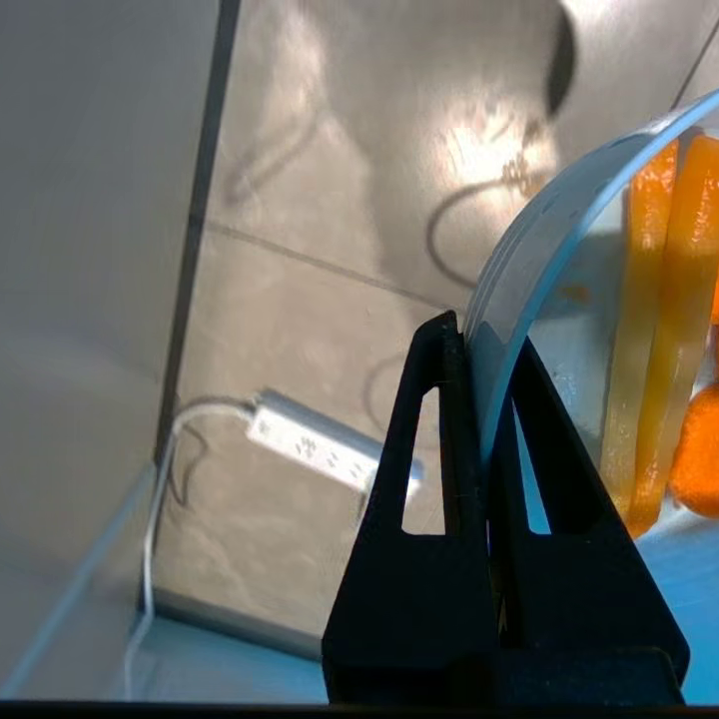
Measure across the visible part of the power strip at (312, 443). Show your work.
True size ≈ 6.3 cm
Edges: (303, 464), (326, 416)
Apparent size = √((326 − 303)² + (464 − 416)²) = 53 px
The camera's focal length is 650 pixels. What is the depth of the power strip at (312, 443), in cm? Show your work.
Depth = focal length × true size / apparent size = 650 × 6.3 / 53 = 77.3 cm
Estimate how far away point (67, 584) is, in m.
0.545
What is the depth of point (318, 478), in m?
0.827
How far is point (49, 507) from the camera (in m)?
0.459
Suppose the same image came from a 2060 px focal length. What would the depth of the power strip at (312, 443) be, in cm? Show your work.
Depth = focal length × true size / apparent size = 2060 × 6.3 / 53 = 244.9 cm
